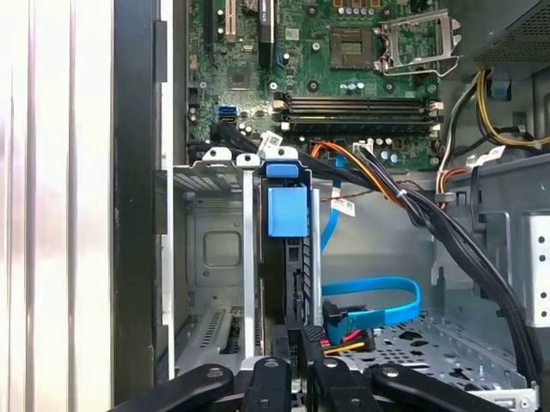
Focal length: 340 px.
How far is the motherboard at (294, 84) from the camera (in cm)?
33.2
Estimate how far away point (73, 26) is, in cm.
33.6
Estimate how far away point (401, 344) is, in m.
0.272
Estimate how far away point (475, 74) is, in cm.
33.4
